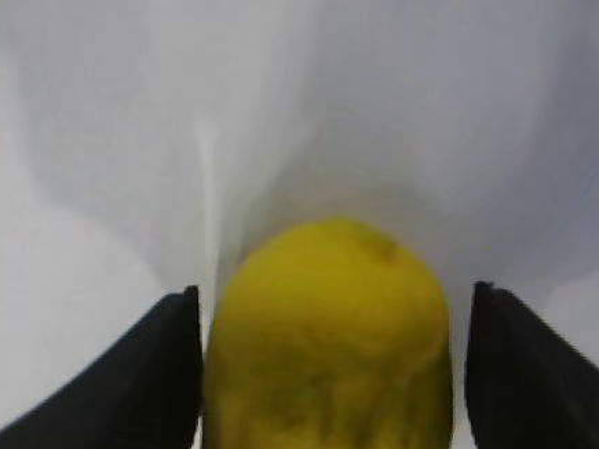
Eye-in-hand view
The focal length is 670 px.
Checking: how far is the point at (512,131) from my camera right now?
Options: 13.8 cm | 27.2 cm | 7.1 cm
13.8 cm
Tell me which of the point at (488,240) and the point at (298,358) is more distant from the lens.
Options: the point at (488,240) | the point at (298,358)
the point at (488,240)
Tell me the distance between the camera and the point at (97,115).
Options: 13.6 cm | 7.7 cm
13.6 cm
